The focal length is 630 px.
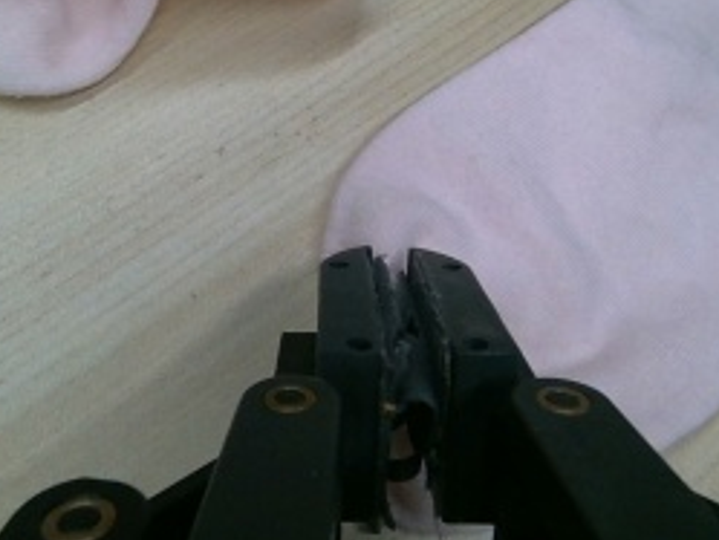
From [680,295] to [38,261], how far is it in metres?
0.122

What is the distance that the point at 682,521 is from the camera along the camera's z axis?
0.053 metres

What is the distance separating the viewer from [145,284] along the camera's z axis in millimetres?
110

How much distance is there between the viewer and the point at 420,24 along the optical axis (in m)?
0.137

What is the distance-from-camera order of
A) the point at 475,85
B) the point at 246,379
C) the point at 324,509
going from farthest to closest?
the point at 475,85, the point at 246,379, the point at 324,509

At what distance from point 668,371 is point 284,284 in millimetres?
77

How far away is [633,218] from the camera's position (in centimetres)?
12.9

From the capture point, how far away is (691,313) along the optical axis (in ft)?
0.415

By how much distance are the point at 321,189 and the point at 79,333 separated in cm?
5.1

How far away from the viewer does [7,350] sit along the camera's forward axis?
0.103 metres

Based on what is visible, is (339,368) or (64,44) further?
(64,44)

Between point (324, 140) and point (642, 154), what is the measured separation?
0.222 ft

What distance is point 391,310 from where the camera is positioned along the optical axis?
0.303 ft

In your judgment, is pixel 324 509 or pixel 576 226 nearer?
pixel 324 509

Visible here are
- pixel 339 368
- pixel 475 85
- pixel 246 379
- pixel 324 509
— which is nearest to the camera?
pixel 324 509

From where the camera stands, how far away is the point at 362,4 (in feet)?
0.446

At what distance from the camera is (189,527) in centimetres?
6.4

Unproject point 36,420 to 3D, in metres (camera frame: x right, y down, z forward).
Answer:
(-0.053, 0.025, 0.101)

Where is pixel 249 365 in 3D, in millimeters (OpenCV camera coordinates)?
(-19, 17, 110)

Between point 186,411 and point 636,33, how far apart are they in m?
0.127

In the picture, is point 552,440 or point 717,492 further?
point 717,492

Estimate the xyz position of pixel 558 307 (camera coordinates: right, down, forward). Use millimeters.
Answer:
(38, 7, 120)

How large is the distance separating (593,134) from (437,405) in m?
0.082
